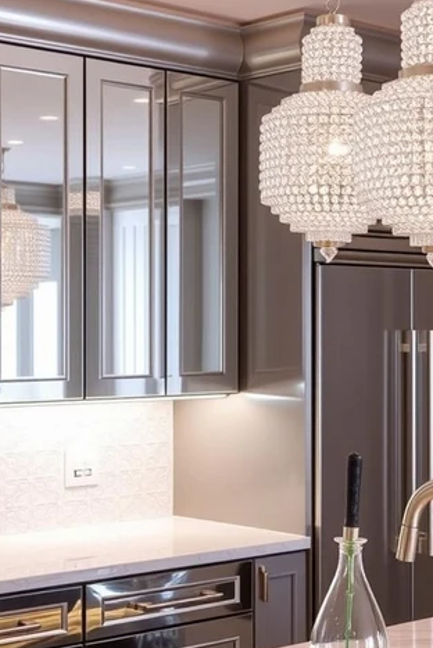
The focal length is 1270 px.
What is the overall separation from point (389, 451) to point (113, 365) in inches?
39.7

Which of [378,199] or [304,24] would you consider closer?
[378,199]

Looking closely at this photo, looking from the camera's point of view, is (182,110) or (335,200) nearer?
(335,200)

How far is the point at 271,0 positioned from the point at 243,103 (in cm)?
44

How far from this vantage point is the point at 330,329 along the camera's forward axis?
4145 mm

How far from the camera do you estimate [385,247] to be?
4.32 meters

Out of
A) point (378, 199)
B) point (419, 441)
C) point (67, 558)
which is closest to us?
point (378, 199)

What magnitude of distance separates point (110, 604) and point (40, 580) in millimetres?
263

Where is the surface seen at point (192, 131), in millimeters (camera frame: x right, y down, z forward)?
(-80, -633, 4199)

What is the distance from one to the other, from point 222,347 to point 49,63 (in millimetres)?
1100

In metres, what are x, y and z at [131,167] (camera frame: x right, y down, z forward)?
(-0.27, -0.50, 4.05)

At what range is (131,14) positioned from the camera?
3.97 meters

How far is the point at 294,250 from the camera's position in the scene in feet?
13.5

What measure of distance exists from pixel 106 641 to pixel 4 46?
1.74 metres

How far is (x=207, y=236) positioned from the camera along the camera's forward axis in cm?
424

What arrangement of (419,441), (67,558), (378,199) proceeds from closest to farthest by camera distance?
(378,199)
(67,558)
(419,441)

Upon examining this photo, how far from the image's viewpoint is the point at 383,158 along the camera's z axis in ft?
6.00

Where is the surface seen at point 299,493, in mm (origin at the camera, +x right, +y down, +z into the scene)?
(266, 545, 4099)

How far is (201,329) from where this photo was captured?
4.22 metres

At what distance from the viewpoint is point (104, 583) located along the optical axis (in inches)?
141

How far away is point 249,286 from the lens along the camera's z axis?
4306 mm

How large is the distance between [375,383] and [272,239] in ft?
1.95
